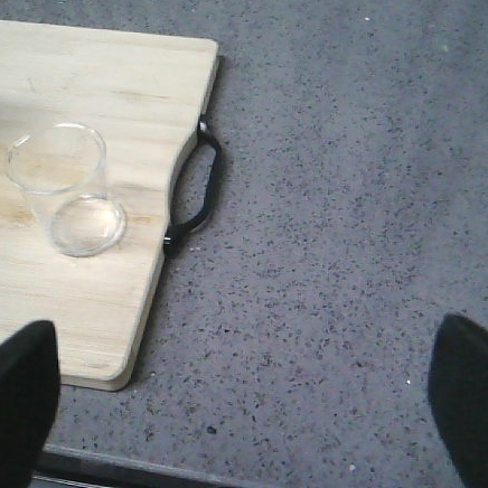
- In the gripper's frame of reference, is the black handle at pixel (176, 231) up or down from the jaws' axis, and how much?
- down: 55 millimeters
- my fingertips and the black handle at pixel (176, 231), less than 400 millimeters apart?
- yes
